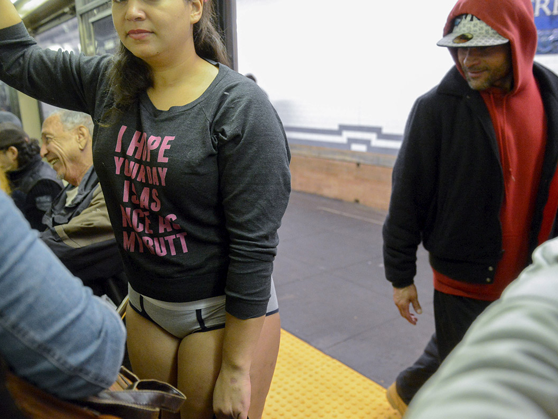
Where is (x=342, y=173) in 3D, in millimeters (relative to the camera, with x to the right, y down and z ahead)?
(781, -450, 5939)

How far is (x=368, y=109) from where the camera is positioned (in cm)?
561

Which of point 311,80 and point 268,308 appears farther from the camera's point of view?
point 311,80

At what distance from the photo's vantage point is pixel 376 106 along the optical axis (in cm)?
551

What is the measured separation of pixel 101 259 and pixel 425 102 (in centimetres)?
125

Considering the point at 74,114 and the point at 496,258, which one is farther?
the point at 74,114

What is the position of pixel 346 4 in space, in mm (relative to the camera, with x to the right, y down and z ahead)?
(793, -2389, 5607)

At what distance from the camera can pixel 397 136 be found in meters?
5.31

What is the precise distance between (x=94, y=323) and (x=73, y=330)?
0.03m

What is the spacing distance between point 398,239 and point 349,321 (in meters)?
1.39

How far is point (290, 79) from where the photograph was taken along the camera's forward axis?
21.5 ft

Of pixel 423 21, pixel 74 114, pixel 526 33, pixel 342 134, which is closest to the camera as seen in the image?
pixel 526 33

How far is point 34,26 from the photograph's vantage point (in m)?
3.35

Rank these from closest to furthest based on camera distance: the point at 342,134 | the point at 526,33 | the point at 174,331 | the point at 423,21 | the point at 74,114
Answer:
1. the point at 174,331
2. the point at 526,33
3. the point at 74,114
4. the point at 423,21
5. the point at 342,134

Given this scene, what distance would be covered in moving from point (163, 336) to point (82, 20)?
6.80ft

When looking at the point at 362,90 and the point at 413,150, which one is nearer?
the point at 413,150

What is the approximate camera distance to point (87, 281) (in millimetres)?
1728

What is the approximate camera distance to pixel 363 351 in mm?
2652

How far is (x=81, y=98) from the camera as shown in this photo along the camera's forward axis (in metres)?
1.23

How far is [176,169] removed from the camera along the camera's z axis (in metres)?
1.00

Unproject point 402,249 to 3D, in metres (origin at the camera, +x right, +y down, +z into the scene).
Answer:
(0.45, 0.15, 1.75)

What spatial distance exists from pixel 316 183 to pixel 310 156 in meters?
0.37

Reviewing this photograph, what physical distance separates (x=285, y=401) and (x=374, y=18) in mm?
4458
